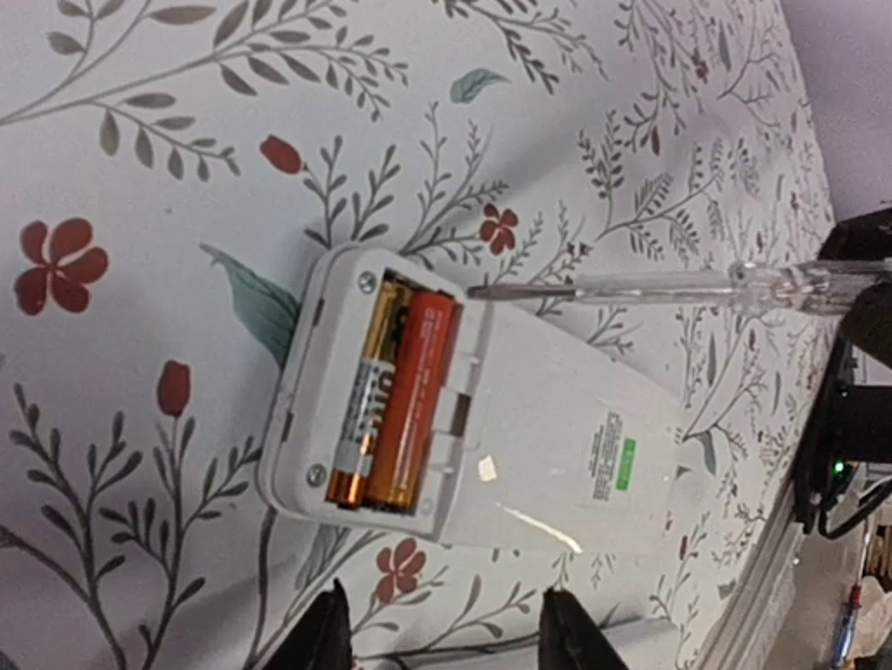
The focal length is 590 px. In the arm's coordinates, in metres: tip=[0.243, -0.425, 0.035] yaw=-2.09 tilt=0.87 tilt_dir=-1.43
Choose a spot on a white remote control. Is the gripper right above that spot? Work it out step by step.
White remote control: pixel (537, 455)
Spot straight below the gripper: (343, 565)
Offset right in the image ≈ 0.041 m
Offset up in the image ≈ 0.021 m
Image right, in the arm's axes = (cos(yaw), sin(yaw)) = (cos(-2.09), sin(-2.09)) = (-0.496, -0.868)
Image up, in the arm's axes = (-sin(yaw), cos(yaw)) = (0.868, -0.496)
Move = offset right * image right + offset up * image up = 0.041 * (-0.496, -0.868) + 0.021 * (0.868, -0.496) = (-0.002, -0.046) m
Target = tip + move = (0.243, -0.425) + (-0.002, -0.046) = (0.241, -0.471) m
Distance to move = sqrt((-0.002)^2 + (-0.046)^2) = 0.046 m
Lined up (within 0.02 m)? 0.046 >= 0.02, so no
